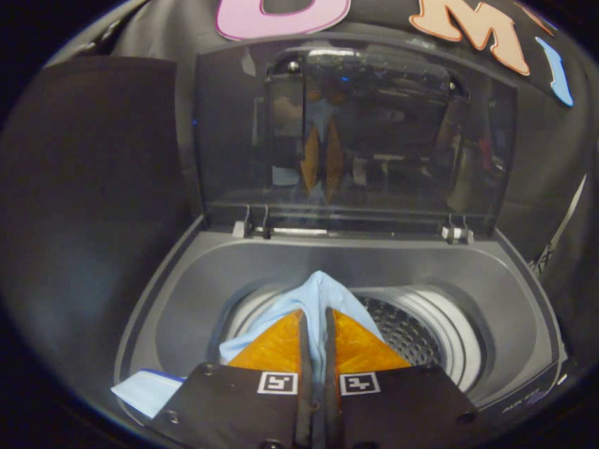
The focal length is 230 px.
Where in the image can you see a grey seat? not visible
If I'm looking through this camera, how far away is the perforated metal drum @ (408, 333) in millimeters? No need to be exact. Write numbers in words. one hundred ninety-five millimetres
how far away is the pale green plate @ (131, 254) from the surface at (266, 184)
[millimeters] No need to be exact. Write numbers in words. can't see any pale green plate
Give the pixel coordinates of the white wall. not visible
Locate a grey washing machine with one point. (187, 305)
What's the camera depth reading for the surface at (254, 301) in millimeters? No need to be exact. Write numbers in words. two hundred fifty-one millimetres
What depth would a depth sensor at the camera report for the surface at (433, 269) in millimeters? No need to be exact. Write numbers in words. two hundred thirty-eight millimetres
